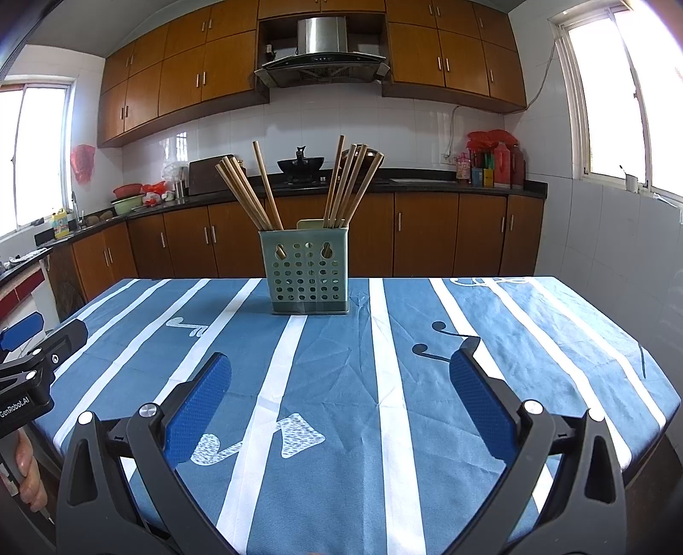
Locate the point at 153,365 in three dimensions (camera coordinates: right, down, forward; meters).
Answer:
(-0.269, 0.126, 0.292)

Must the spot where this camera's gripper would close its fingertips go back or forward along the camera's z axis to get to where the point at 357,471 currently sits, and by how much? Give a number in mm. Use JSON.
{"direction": "forward", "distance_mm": 52}

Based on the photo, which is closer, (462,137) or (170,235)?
(170,235)

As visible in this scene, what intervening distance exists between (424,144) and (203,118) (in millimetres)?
1863

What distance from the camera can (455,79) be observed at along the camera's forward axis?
132.3cm

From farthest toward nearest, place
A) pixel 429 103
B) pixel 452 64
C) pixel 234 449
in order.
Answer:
pixel 429 103, pixel 452 64, pixel 234 449

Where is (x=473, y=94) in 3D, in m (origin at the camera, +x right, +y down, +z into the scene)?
(0.944, -1.312, 1.373)

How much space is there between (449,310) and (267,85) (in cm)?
202.4

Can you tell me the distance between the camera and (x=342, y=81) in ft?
5.354

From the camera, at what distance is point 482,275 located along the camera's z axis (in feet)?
5.448

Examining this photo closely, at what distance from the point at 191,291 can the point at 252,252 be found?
109.6cm

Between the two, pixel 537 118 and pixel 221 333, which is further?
pixel 537 118

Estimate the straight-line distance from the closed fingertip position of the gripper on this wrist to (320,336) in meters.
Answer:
0.251

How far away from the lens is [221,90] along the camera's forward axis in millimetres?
1328

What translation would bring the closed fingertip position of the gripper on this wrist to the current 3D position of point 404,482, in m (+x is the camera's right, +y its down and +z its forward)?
(0.052, 0.134, 0.037)

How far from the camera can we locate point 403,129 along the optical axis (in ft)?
5.917

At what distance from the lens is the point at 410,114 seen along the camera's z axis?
1.755m

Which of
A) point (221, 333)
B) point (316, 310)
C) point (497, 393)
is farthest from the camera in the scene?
point (316, 310)

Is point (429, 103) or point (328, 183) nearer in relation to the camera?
point (328, 183)

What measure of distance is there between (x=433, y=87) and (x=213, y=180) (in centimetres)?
181.0

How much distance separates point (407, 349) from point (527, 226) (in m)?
1.771

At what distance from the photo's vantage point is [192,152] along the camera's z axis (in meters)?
1.823

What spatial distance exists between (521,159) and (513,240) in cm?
66.9

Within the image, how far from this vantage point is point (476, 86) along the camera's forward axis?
1328 mm

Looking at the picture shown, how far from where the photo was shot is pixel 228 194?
1.524m

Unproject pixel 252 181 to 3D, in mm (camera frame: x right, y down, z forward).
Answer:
(-710, -768, 1927)

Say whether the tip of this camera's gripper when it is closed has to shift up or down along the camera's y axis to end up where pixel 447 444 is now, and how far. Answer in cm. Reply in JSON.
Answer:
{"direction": "down", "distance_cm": 12.0}
